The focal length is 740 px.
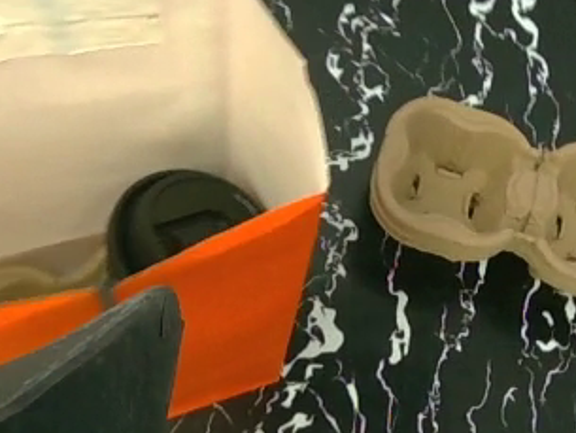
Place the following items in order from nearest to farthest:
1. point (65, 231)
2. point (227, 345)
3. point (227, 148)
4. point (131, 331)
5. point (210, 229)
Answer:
point (131, 331)
point (227, 345)
point (210, 229)
point (227, 148)
point (65, 231)

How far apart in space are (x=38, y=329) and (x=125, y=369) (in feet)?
0.40

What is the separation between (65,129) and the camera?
370mm

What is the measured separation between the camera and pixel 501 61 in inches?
24.27

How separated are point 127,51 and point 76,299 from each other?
0.14 metres

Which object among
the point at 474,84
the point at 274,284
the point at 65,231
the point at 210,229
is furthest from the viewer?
the point at 474,84

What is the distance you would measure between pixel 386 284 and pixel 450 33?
24.0 centimetres

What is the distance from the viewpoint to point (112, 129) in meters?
0.38

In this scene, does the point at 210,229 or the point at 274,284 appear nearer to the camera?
the point at 274,284

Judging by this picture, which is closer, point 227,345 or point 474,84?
point 227,345

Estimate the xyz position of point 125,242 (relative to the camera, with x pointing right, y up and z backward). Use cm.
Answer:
(-7.7, -1.3, -37.2)

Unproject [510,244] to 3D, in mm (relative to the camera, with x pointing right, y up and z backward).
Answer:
(150, -19, -485)

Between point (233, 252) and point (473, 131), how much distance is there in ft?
1.01

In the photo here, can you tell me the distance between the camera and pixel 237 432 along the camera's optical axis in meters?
0.48

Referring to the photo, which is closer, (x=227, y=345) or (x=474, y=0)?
(x=227, y=345)

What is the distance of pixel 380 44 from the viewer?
612 mm

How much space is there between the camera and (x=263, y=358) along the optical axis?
1.386ft

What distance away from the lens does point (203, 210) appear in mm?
388

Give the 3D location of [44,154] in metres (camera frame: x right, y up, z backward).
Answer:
(-0.118, 0.031, -0.384)

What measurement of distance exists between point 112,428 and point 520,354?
17.26 inches

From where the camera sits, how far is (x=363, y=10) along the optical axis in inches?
24.62

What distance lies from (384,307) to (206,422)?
0.14 metres

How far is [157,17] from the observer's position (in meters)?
0.31
